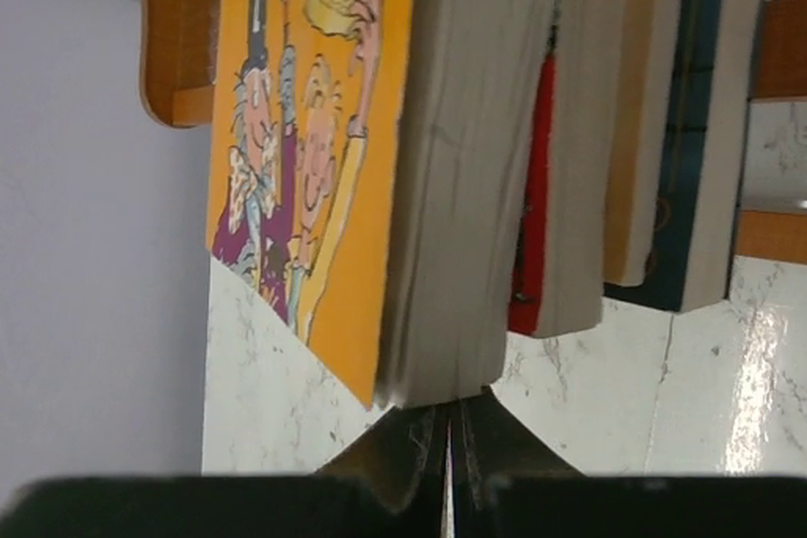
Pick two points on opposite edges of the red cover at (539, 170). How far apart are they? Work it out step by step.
Physical size ≈ 4.9 cm
Edge pixels: (522, 333), (552, 52)
Apparent size = √((552 - 522)² + (333 - 52)²) = 283 px
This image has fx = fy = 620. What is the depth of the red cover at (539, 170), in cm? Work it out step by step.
Distance = focal length · physical size / apparent size = 620 · 4.9 / 283 = 10.7 cm
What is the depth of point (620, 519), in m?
0.033
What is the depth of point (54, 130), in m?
0.645
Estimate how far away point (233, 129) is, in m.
0.180
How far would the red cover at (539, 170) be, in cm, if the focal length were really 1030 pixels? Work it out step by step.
Distance = focal length · physical size / apparent size = 1030 · 4.9 / 283 = 17.8 cm
